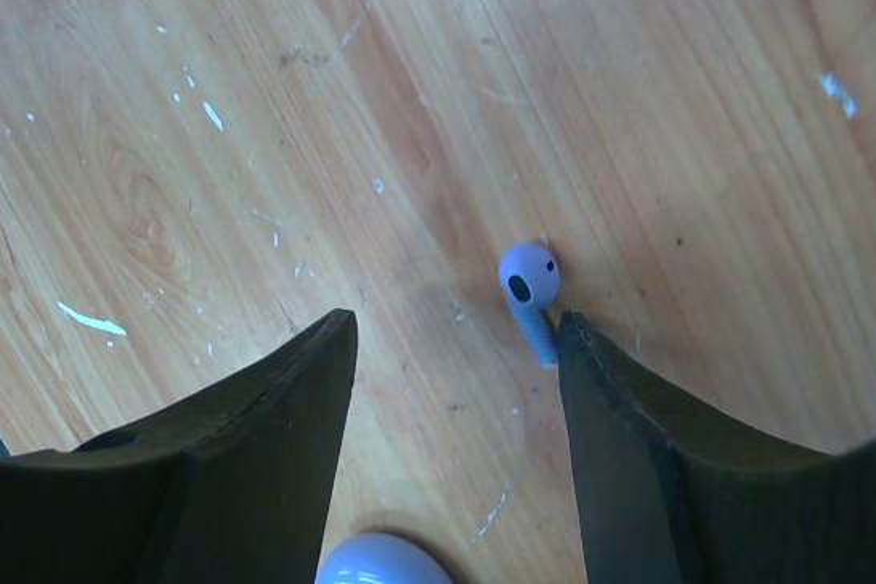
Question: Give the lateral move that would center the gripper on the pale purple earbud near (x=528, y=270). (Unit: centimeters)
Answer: Right by 1.6 centimeters.

